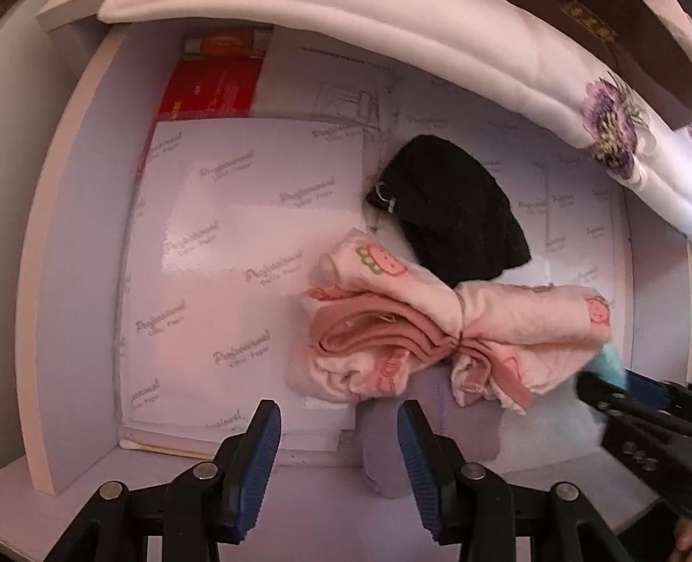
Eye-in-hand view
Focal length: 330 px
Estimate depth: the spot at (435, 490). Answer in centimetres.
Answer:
I'd say 6.0 centimetres.
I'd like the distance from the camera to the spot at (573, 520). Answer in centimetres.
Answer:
Maybe 4.3 centimetres.
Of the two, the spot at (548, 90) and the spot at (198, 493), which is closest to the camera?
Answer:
The nearer one is the spot at (198, 493).
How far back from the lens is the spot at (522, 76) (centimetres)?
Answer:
It's about 9.9 centimetres away.
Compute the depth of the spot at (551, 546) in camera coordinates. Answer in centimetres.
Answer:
Close to 4.1 centimetres.
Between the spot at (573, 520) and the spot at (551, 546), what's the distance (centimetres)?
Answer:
It comes to 0.8 centimetres.
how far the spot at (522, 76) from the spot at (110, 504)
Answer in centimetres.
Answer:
19.1 centimetres
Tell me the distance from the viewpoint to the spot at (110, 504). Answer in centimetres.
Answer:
Looks like 4.8 centimetres.
